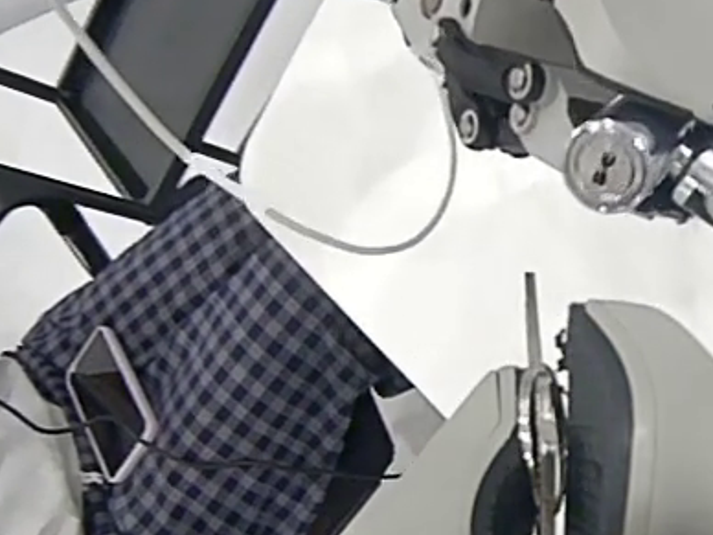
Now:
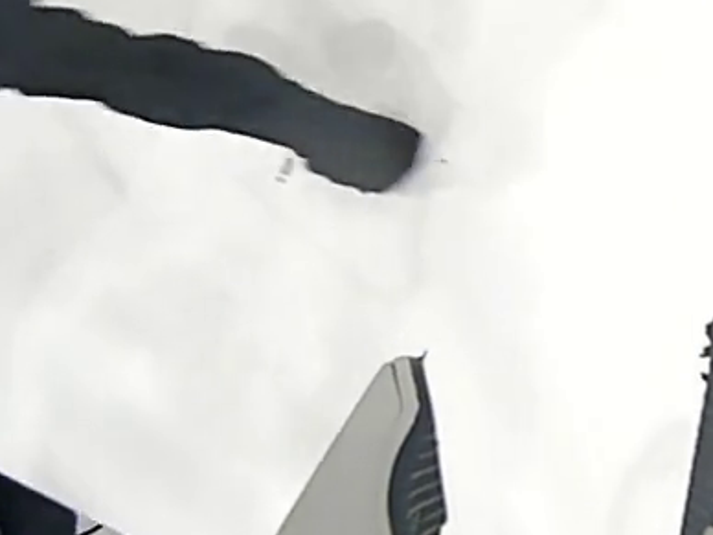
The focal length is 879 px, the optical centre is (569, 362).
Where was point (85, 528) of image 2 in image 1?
[391, 472]
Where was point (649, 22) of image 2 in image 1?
out of view
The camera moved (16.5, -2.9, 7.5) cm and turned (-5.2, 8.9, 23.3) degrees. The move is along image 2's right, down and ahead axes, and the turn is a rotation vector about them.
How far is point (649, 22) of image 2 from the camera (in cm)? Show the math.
Match in image 1: out of view, so can't triangulate
Estimated depth ≈ 31.9 cm
